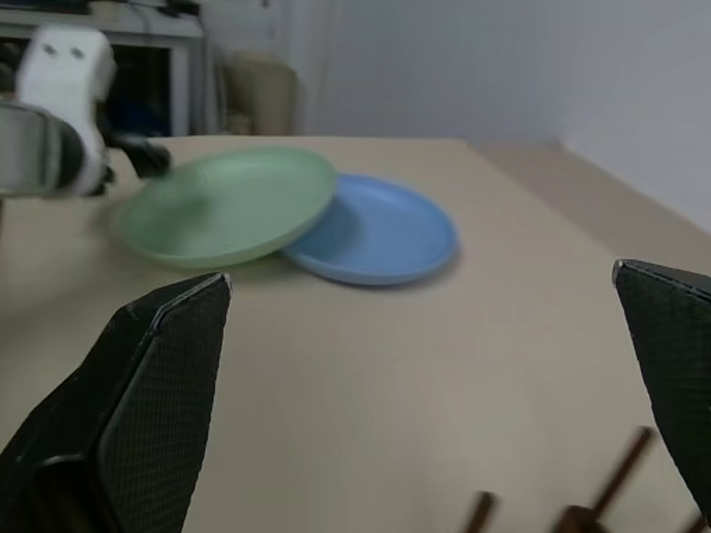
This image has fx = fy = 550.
(1) Less than 0.3 metres from the camera: is that where the spot at [629, 189] is?
Solution: no
(2) Who's closer to the camera, the spot at [62, 137] or the spot at [183, 204]? Reply in plain English.
Solution: Of the spot at [62, 137] and the spot at [183, 204], the camera is closer to the spot at [62, 137].
(3) How much distance separates the camera from the spot at [685, 441]? Roughly is fine. Reply in plain English.
Solution: The scene depth at the spot at [685, 441] is 0.08 metres.
(4) Is the spot at [450, 263] further away from the camera than the spot at [275, 244]?
Solution: yes
(5) Say how far the spot at [62, 137] is from the spot at [450, 263]. Roughly is fine. Reply in plain English.
Solution: The distance from the spot at [62, 137] to the spot at [450, 263] is 0.33 metres.
